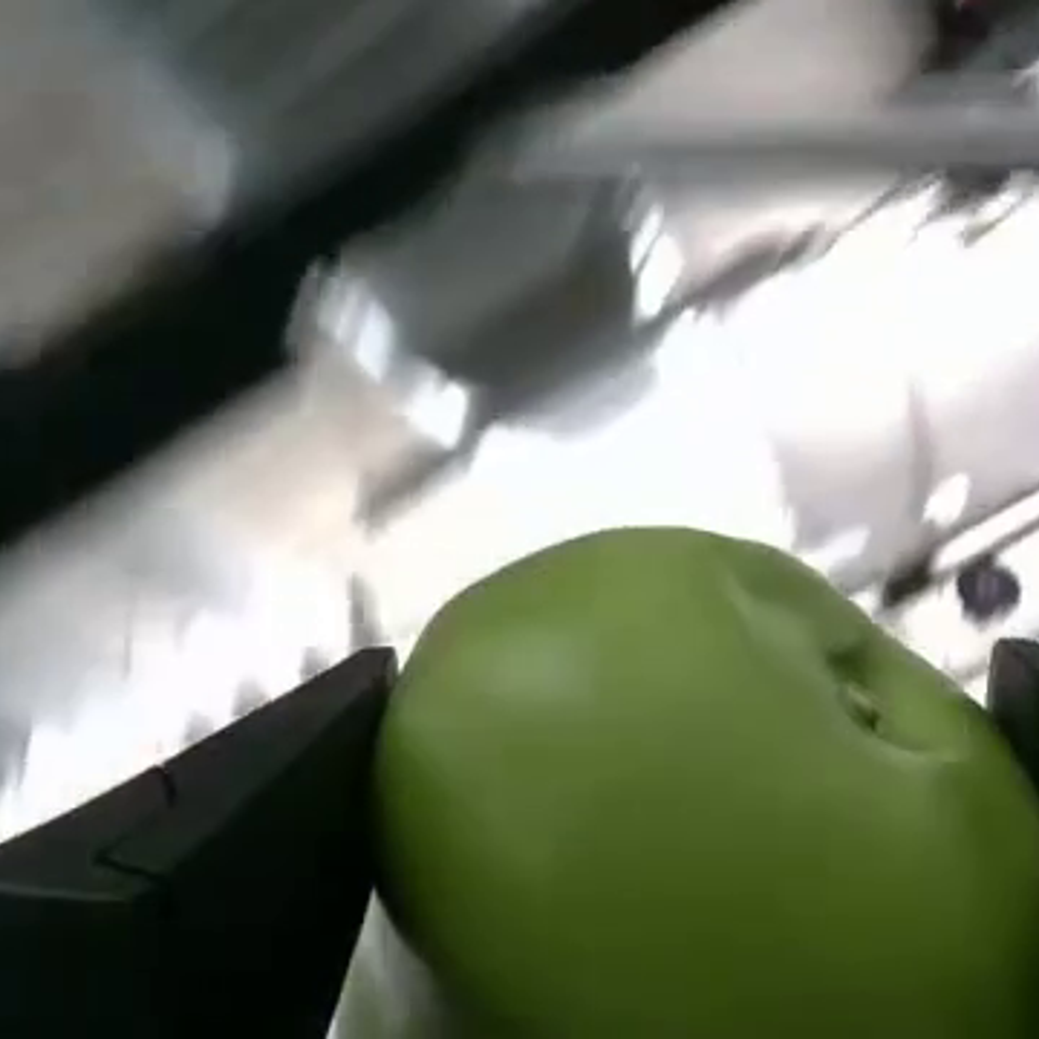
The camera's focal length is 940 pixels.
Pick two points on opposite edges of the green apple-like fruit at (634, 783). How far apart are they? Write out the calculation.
True size ≈ 6.0 cm
Endpoints: (379, 783), (1026, 783)
Size in pixels = 1026 − 379 = 647 px
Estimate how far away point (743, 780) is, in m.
0.075
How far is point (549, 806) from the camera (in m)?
0.076
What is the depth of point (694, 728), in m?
0.077
